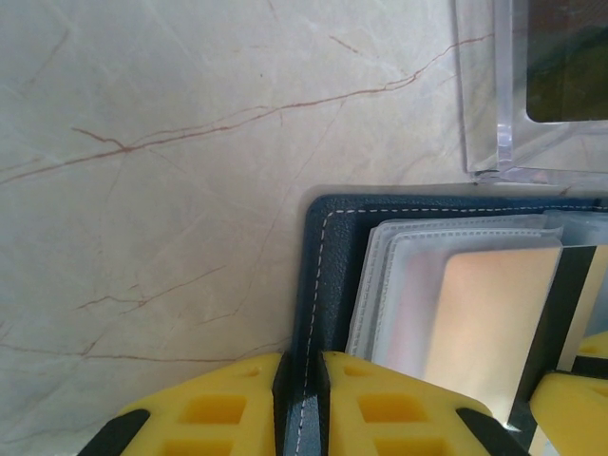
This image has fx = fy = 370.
(1) What distance is there between the card holder at <318, 275> and the spot at pixel <577, 401>, in m? Leave out the unit.
Solution: 0.082
(2) Find the distance between the spot at pixel <456, 371> and the camera. Report lengths in m. Leave out the unit.
Solution: 0.102
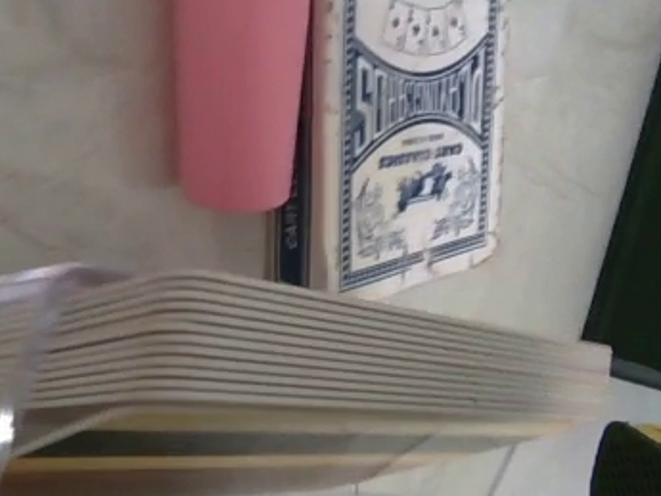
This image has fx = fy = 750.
(3) What distance is there between the credit cards at <248, 341> and the spot at pixel <462, 54>, in m? Leave out the unit.
Solution: 0.130
(4) Find the distance between the credit cards at <248, 341> and the camera. Report lengths in m. Leave out the unit.
Solution: 0.071
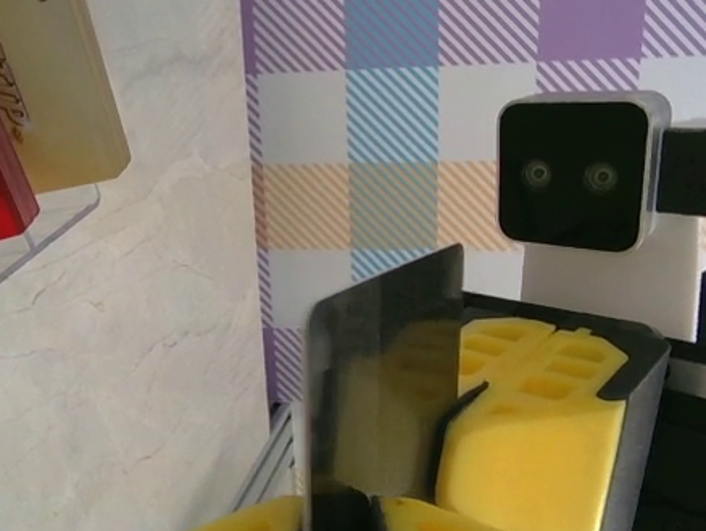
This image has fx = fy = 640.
(5) What distance is there between the glossy dark card at <381, 368> and the spot at pixel <144, 434>, in m? Leave out the unit.
Solution: 0.339
(6) Find the distance between the glossy dark card at <381, 368> and the camera. Report lengths in m. Leave out the unit.
Solution: 0.084
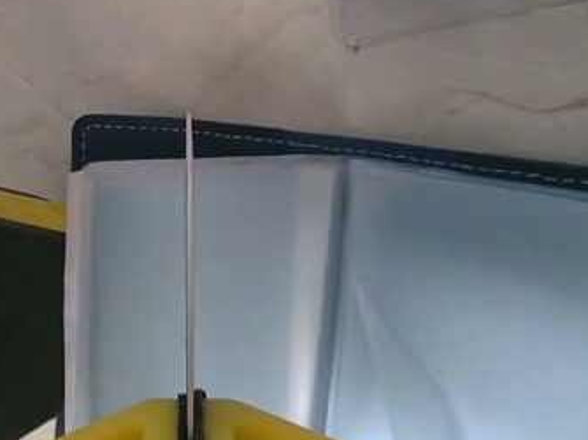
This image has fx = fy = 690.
(7) What distance is there between the spot at pixel <330, 241> and the holder at <504, 314>, in m? Leave out the unit.
Solution: 0.040
(8) Find the distance between the holder at <504, 314> and the camera. Report lengths in m. Leave out the unit.
Solution: 0.153
